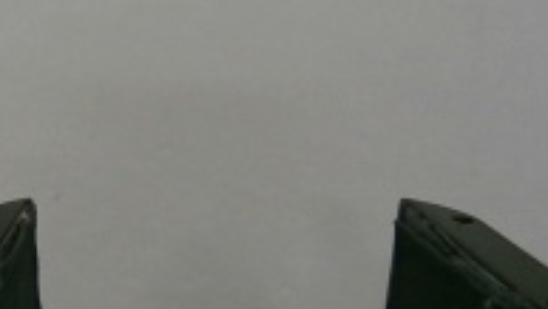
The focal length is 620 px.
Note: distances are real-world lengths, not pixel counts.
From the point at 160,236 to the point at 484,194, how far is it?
7.7 centimetres

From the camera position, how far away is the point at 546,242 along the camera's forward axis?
15.0 centimetres

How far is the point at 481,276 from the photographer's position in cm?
8.1

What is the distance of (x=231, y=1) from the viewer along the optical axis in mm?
189

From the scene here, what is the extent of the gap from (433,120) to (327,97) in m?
0.027

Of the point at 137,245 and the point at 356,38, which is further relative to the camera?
the point at 356,38

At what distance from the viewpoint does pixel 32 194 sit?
5.56 inches

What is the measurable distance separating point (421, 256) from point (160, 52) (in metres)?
0.106

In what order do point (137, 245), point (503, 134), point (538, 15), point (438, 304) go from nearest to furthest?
point (438, 304), point (137, 245), point (503, 134), point (538, 15)

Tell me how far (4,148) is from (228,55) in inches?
2.61

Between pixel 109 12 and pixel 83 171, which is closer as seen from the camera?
pixel 83 171

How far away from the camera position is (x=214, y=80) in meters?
0.169

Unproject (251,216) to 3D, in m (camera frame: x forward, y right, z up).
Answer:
(0.145, -0.006, -0.015)

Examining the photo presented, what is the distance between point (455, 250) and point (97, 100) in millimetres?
105

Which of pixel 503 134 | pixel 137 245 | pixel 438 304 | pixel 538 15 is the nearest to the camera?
pixel 438 304

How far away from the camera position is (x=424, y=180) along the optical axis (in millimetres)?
157

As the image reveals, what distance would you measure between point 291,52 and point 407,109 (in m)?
0.035

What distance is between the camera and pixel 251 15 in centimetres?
18.5

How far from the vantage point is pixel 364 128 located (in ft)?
0.538

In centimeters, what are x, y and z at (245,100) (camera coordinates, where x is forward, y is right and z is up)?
(16.6, -0.8, 1.4)

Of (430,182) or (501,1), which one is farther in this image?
(501,1)

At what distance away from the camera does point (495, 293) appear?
0.077m

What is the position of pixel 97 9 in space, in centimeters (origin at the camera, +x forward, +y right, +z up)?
(18.1, -5.2, 4.3)
